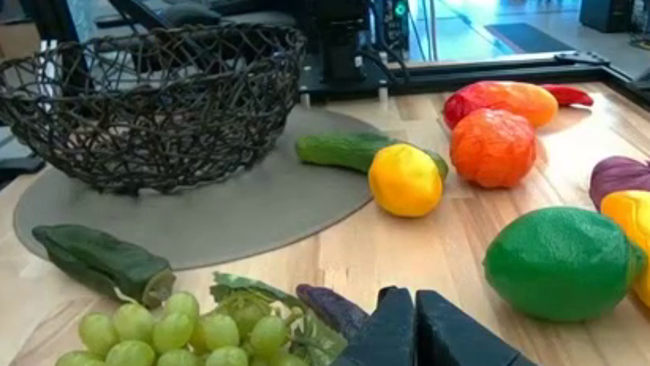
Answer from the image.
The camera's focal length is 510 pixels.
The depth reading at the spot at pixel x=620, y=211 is three hundred nineteen millimetres.
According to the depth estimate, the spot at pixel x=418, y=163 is four hundred one millimetres from the camera.
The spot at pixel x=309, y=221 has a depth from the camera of four hundred thirty-one millimetres.
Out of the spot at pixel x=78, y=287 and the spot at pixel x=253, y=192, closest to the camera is the spot at pixel x=78, y=287.
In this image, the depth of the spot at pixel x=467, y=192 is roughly four hundred forty-nine millimetres.
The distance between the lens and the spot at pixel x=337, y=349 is two hundred fifty-seven millimetres.
